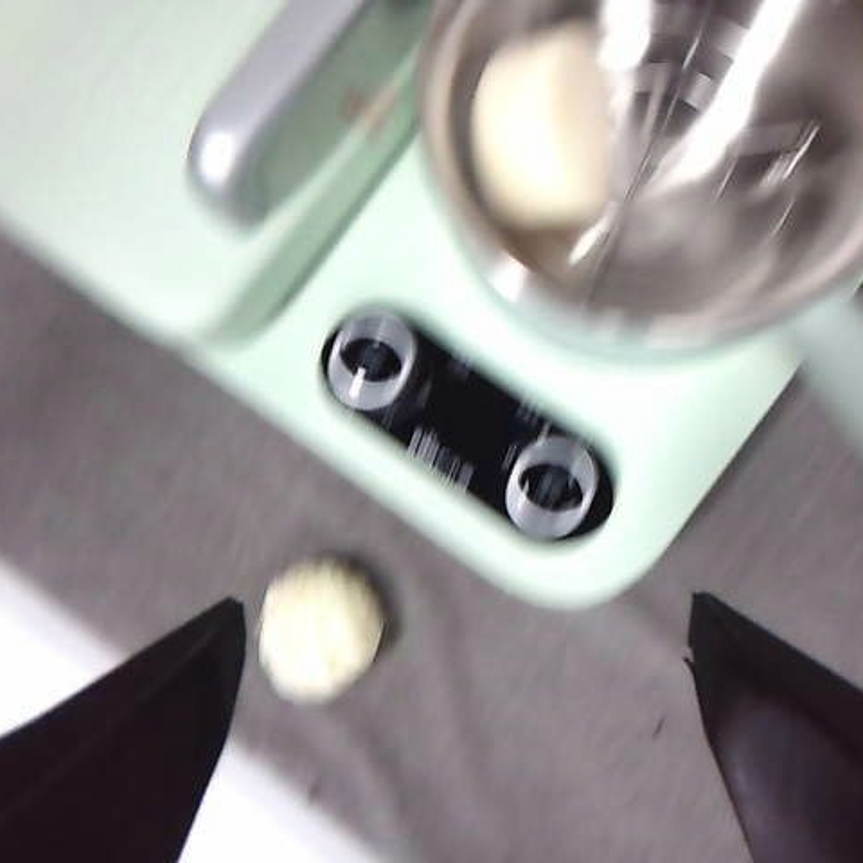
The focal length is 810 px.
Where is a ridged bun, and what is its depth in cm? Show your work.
Pixel: (322, 626)
Edge pixels: (261, 631), (383, 631)
Span in pixels = 383 − 261 = 122 px
Physical span ≈ 5.3 cm
Depth = focal length × physical span / span in pixels = 810 × 5.3 / 122 = 35.2 cm
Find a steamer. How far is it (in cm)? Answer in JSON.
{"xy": [694, 270], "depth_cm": 27.0}
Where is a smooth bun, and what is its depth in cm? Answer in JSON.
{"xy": [542, 126], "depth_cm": 26.1}
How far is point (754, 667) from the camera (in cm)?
9.8
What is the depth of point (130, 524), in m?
0.389
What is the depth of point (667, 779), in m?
0.360
